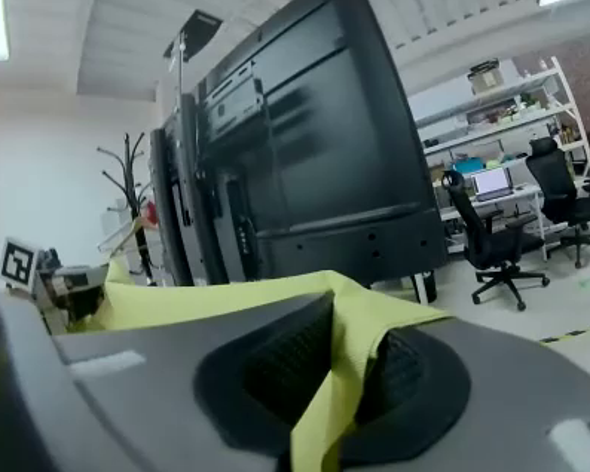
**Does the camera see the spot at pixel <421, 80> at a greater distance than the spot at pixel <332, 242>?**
yes

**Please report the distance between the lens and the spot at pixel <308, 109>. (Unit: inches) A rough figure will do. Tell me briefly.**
I'd say 16 inches.

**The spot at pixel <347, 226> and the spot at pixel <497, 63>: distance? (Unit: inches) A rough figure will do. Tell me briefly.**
Straight line: 111 inches.

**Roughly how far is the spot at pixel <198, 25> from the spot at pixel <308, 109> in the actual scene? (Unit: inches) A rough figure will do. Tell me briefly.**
Roughly 22 inches in a straight line.

